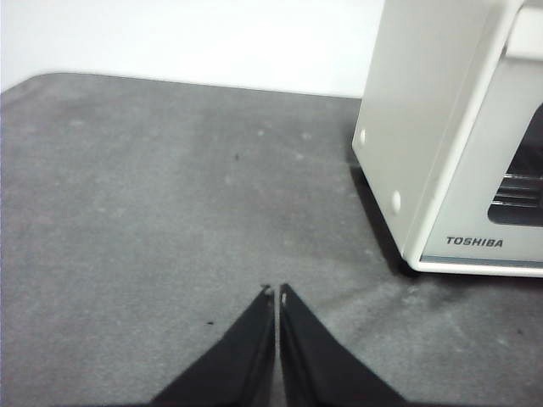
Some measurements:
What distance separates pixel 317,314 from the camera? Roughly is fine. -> 27 cm, roughly.
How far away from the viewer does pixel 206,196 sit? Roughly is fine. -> I'd say 38 cm.
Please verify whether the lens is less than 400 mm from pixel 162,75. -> no
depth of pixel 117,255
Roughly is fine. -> That's 30 cm.
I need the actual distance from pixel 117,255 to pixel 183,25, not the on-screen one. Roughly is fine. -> 47 cm
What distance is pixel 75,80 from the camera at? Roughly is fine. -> Around 63 cm.
